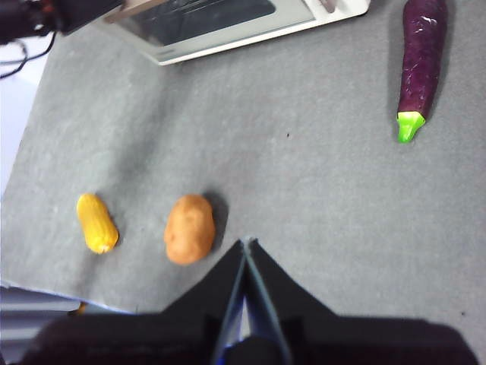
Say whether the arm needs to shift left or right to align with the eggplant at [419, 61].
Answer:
right
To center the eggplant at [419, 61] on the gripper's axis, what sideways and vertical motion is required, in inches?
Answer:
right by 6.8in and up by 2.3in
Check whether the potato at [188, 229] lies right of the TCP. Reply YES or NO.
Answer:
NO
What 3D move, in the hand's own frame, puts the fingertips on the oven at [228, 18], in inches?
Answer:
left by 1.0in, up by 4.3in and forward by 15.5in
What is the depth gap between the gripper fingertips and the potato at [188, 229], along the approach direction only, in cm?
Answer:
about 26.1cm
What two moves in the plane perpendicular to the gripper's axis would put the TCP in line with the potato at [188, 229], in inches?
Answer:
left by 2.9in and down by 5.4in
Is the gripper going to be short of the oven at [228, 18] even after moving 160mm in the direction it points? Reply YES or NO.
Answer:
YES
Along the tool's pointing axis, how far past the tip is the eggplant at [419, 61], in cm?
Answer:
about 24.9cm
